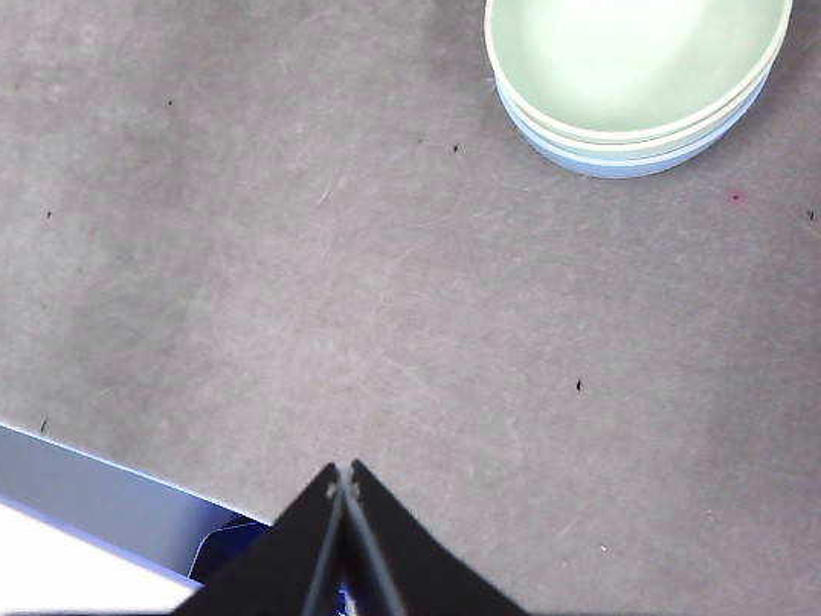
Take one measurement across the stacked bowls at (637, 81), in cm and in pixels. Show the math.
True size ≈ 12.1 cm
Edge pixels: (495, 81), (766, 81)
Apparent size = 766 − 495 = 271 px
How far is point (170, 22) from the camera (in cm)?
50.9
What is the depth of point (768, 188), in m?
0.370
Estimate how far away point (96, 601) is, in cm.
43.2
